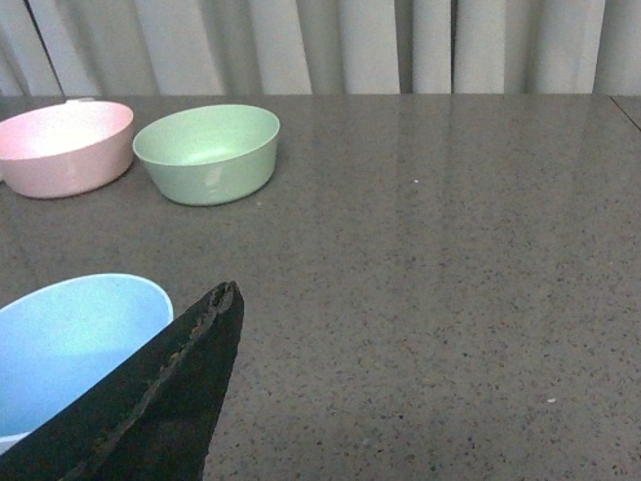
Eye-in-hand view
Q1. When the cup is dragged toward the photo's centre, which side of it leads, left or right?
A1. right

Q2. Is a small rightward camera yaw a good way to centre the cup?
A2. no

